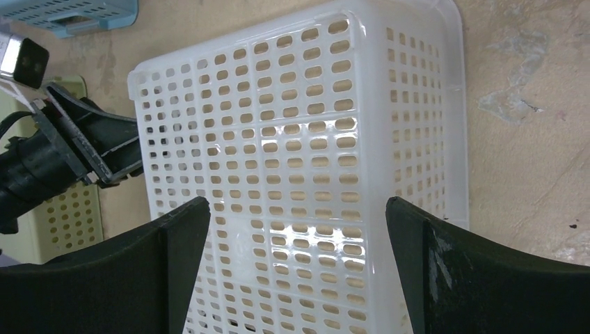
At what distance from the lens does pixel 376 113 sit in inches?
5.90

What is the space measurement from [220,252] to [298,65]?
0.137 meters

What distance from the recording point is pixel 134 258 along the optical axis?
8.3 cm

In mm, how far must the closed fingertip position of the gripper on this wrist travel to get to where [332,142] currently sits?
41

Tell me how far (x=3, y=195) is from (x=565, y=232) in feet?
1.488

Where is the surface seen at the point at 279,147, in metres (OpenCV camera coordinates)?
(-0.013, -0.015, 0.182)

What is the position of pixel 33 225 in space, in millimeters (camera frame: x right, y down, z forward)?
(-367, 73, 410)

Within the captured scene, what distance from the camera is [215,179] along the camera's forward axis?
206 millimetres

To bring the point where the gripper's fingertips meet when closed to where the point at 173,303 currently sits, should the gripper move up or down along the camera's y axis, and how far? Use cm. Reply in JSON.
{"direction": "down", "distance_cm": 3.2}

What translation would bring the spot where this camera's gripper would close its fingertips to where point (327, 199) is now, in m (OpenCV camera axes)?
(0.017, 0.000, 0.024)

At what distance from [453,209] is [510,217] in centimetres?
3.6

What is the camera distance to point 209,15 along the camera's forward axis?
31.3 cm

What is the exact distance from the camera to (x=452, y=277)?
0.284 feet

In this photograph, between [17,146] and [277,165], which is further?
[17,146]

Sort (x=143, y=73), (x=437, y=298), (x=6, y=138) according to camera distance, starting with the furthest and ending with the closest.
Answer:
(x=6, y=138)
(x=143, y=73)
(x=437, y=298)

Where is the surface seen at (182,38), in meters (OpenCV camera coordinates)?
(-0.132, -0.149, 0.336)

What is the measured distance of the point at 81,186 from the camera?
1.489ft

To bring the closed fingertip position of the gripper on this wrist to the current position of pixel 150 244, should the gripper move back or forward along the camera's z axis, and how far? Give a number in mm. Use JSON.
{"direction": "back", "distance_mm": 57}

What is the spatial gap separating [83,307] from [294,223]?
12.8 centimetres

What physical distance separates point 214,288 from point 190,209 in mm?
119

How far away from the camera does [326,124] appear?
16.7 centimetres

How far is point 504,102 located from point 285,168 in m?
0.155

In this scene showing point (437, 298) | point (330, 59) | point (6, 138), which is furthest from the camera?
point (6, 138)

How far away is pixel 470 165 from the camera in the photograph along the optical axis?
21.8 cm

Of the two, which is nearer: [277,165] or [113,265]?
[113,265]

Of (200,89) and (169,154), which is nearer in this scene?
(200,89)

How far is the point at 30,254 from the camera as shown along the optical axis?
426mm
